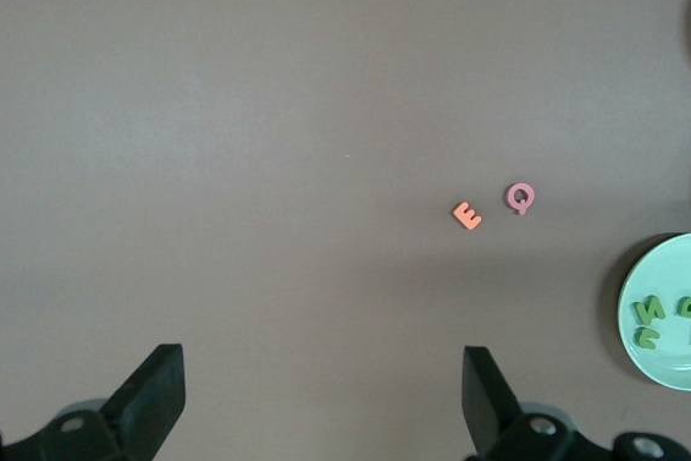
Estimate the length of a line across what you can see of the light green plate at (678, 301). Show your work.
Real size: about 19.2 cm
Opposite edges: (678, 236), (678, 388)
Apparent size = 388 - 236 = 152 px
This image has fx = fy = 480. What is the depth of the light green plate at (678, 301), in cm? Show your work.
Distance from the camera = focal length * real size / apparent size = 480 * 19.2 / 152 = 60.6 cm
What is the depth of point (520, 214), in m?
0.583
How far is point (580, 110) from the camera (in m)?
0.584
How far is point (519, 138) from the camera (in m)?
0.584
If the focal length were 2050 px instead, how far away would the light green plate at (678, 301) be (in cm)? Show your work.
Distance from the camera = focal length * real size / apparent size = 2050 * 19.2 / 152 = 258.9 cm
